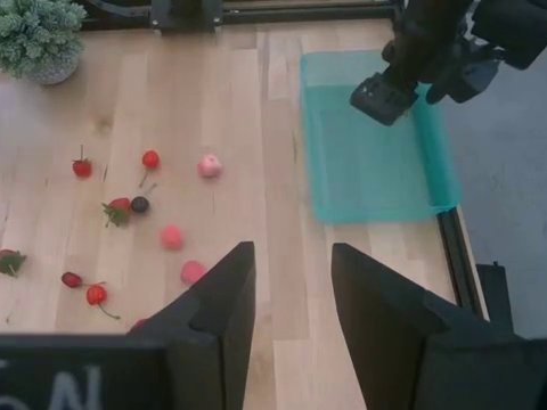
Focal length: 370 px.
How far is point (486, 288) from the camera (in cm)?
81.6
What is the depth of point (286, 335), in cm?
47.0
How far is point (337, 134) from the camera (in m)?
0.575
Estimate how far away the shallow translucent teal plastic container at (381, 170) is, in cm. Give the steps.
Actual size ≈ 19.5 cm
Opposite edges: (304, 142), (443, 129)
Size in the image = √((443 − 304)² + (142 − 129)²) = 140 px
Distance from the camera = focal length × actual size / size in the image = 370 × 19.5 / 140 = 51.5 cm
